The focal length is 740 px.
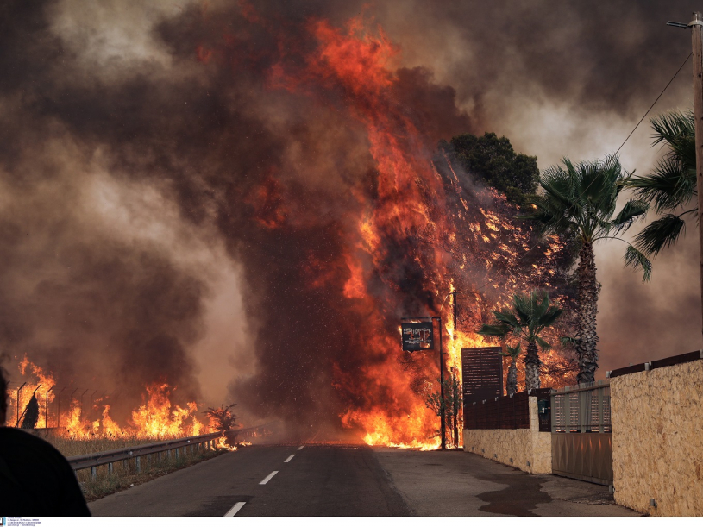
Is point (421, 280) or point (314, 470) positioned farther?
point (421, 280)

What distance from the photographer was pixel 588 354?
2446 centimetres

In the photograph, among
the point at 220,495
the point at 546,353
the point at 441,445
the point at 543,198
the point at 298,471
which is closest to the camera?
the point at 220,495

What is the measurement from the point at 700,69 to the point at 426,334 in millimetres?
37401

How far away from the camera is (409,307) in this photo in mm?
68861

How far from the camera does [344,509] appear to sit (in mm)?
12769

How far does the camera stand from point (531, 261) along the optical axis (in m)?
68.2

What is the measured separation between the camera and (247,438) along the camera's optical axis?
1913 inches

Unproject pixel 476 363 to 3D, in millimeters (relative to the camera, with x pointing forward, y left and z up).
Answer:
(46787, -7929, -6339)

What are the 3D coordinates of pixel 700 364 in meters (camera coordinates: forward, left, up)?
(10.60, -5.04, -1.46)

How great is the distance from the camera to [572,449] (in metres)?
19.8

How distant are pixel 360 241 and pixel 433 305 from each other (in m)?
9.59

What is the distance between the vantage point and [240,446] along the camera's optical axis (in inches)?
1548

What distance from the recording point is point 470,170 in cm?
7351

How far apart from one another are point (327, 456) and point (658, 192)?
17.3 m

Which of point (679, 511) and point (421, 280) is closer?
point (679, 511)

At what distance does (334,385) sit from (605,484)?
58.0m

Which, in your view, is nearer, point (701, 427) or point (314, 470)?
point (701, 427)

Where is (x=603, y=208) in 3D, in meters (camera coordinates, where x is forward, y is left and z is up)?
(23.72, -8.11, 1.78)

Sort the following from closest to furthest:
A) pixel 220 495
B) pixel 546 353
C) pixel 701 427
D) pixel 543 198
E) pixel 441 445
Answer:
pixel 701 427
pixel 220 495
pixel 543 198
pixel 441 445
pixel 546 353

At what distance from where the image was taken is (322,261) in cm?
7693

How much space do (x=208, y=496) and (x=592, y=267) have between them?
15.1 metres

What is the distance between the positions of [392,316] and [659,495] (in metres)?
56.8
